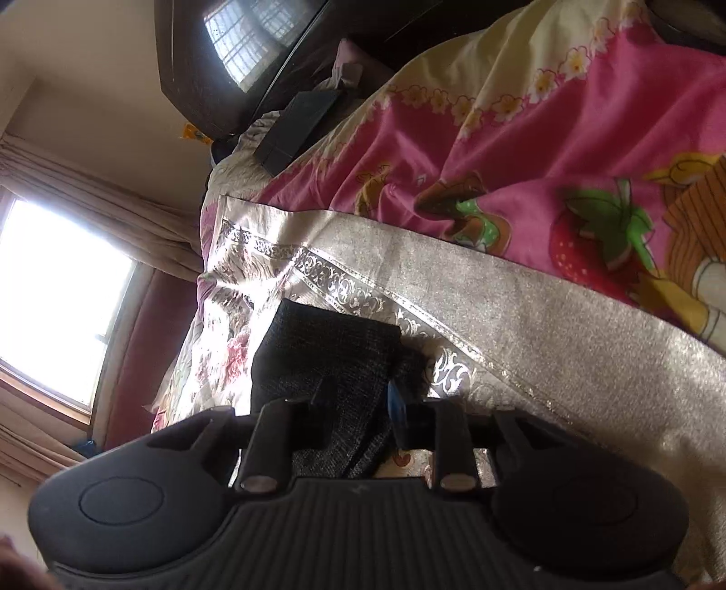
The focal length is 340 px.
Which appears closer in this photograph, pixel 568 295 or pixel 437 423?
pixel 437 423

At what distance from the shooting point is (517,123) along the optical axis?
14.2cm

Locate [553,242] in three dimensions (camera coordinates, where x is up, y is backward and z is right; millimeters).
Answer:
(23, -106, 69)

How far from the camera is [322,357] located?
194 millimetres

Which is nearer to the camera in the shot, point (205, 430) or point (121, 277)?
point (205, 430)

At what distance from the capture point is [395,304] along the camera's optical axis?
0.709ft

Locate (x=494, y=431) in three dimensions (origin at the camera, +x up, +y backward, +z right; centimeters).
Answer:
(-3.3, -8.0, 3.5)

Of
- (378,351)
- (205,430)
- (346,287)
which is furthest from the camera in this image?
(346,287)

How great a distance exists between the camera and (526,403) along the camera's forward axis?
11.5 cm

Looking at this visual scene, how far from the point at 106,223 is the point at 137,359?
91.5 cm

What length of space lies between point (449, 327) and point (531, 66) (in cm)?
16.3

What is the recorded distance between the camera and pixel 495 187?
0.145m

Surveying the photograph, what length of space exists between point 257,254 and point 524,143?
422 mm

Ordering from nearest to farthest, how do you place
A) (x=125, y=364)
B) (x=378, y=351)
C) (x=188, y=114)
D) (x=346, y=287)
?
(x=378, y=351)
(x=346, y=287)
(x=188, y=114)
(x=125, y=364)

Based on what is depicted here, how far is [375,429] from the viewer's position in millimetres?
162

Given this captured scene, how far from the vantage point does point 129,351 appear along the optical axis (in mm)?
1852

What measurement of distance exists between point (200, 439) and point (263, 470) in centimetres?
2.0

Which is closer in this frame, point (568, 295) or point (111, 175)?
point (568, 295)

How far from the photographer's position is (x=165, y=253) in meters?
1.857

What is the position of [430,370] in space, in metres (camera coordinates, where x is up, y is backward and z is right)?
(-0.034, -0.172, 0.036)

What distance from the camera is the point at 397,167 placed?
0.816 feet

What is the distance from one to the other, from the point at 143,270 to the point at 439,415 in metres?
2.345

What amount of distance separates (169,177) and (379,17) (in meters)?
1.927
